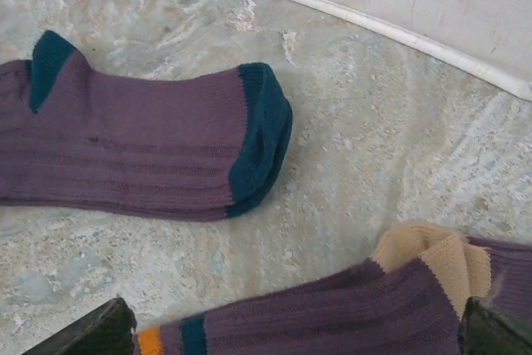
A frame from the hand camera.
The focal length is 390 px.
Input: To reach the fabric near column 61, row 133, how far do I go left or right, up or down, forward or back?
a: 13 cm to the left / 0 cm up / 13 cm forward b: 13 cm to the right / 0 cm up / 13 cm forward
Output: a
